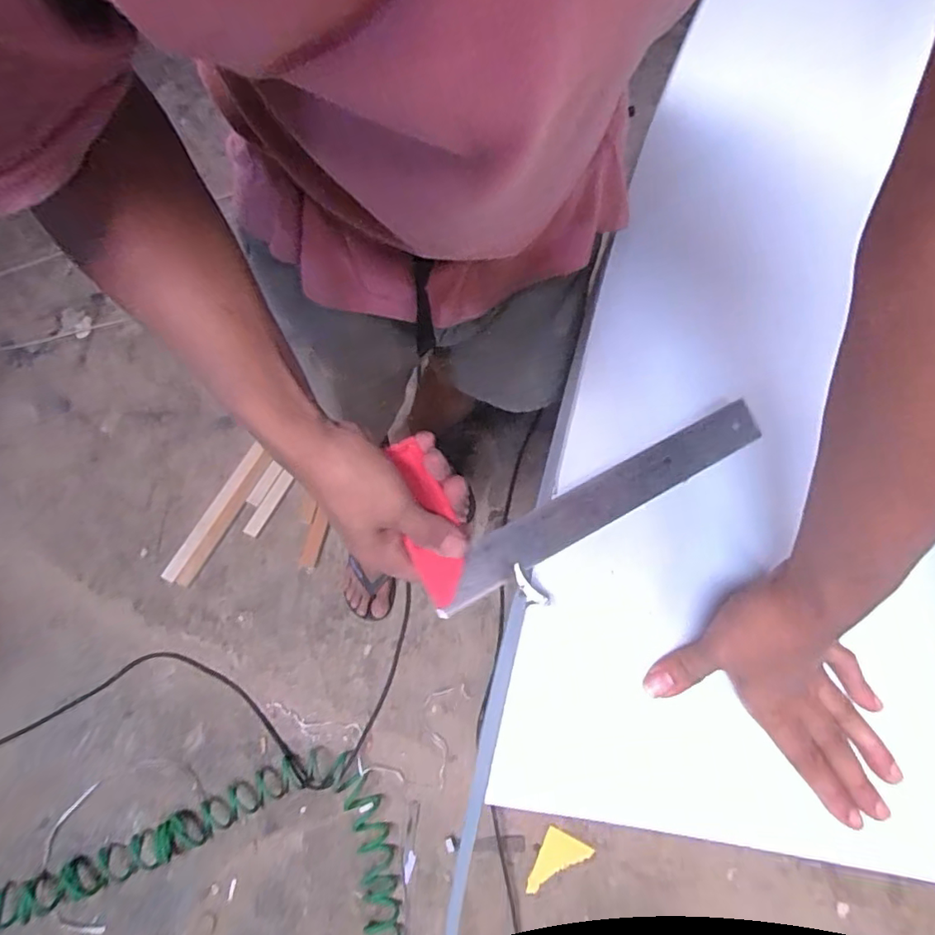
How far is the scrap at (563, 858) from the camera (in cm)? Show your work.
Endpoints: (563, 830), (527, 895)
Physical size ≈ 13.4 cm
Size in the image = √((563 − 527)² + (895 − 830)²) = 74 px
Focal length ≈ 560 px
Distance from the camera = focal length × physical size ÷ size in the image = 560 × 13.4 ÷ 74 = 101.4 cm
